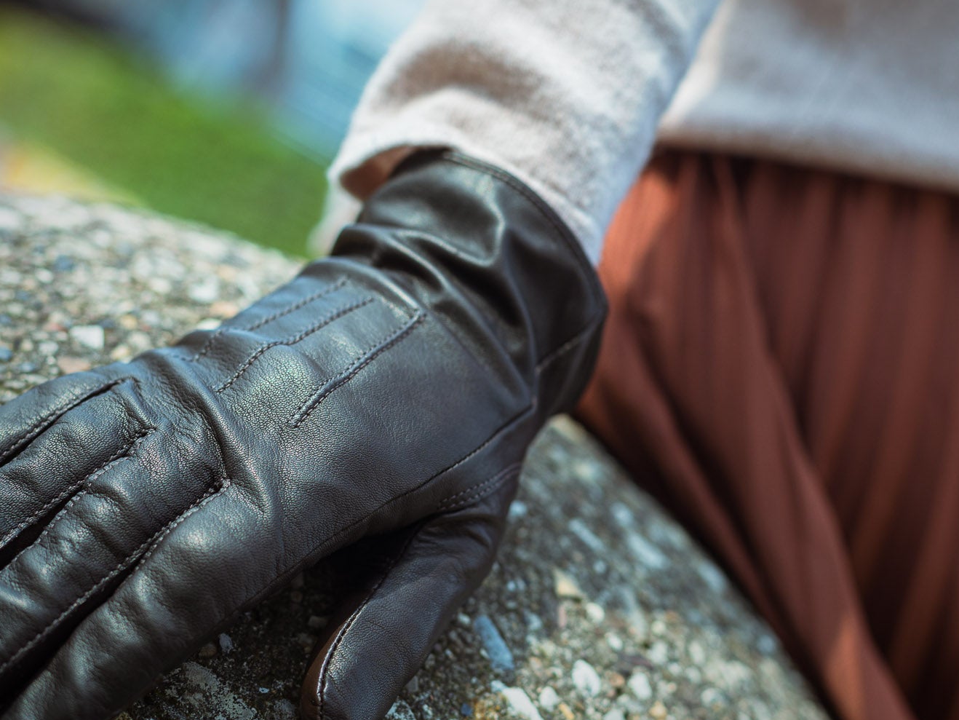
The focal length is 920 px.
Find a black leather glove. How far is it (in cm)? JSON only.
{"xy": [242, 480], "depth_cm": 21.9}
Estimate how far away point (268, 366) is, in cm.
23.6
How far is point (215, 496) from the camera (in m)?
0.217
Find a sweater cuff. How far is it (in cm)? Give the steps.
Location: (396, 148)
Edge pixels: (342, 145), (604, 226)
Span in pixels = sqrt((604 - 342)^2 + (226 - 145)^2) = 274 px
Real span ≈ 8.7 cm
Depth = focal length * real span / span in pixels = 920 * 8.7 / 274 = 29.2 cm
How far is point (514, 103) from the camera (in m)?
0.278
